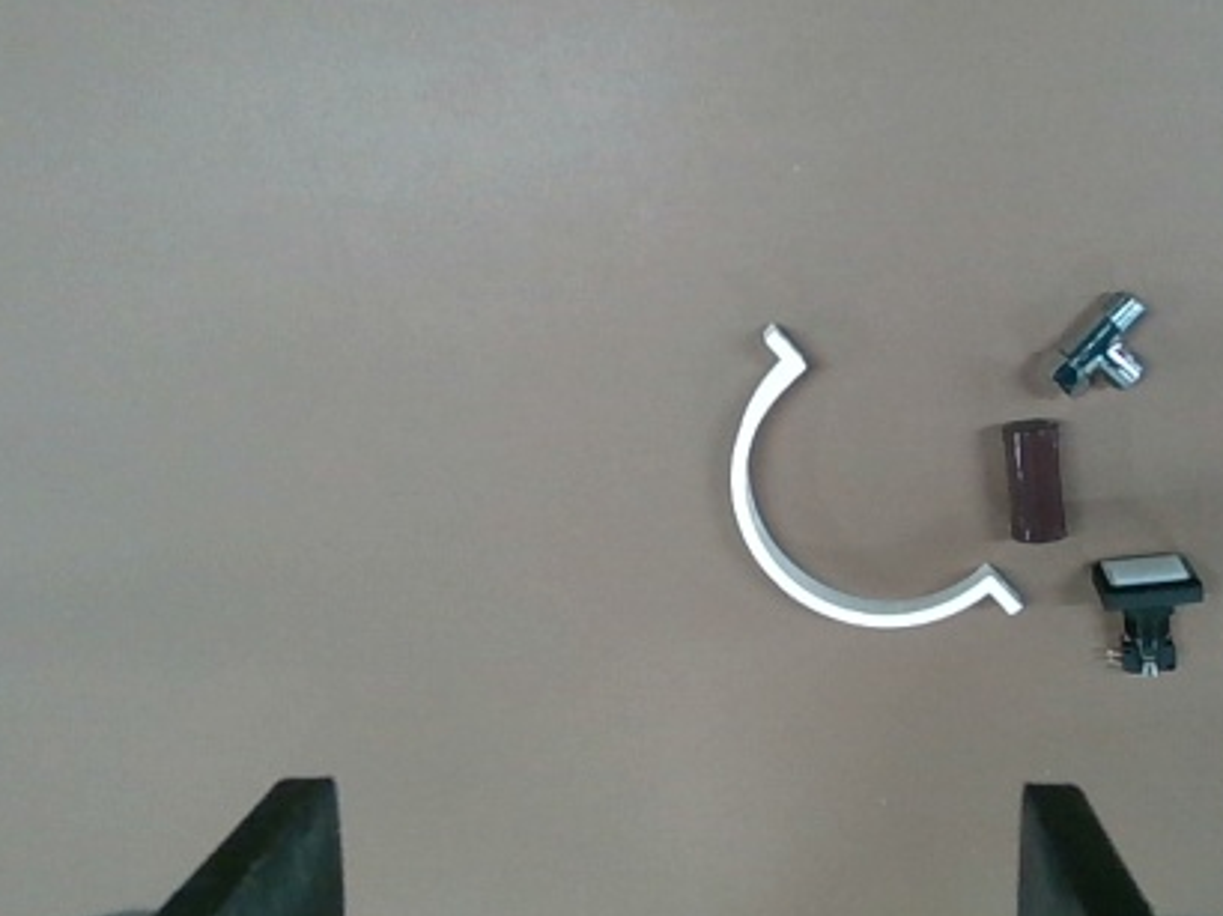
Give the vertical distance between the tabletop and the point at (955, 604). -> Approximately 24 mm.
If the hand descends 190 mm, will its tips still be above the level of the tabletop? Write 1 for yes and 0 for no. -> 1.
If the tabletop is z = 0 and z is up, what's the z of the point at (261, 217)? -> Approximately 0 mm.
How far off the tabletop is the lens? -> Approximately 614 mm.
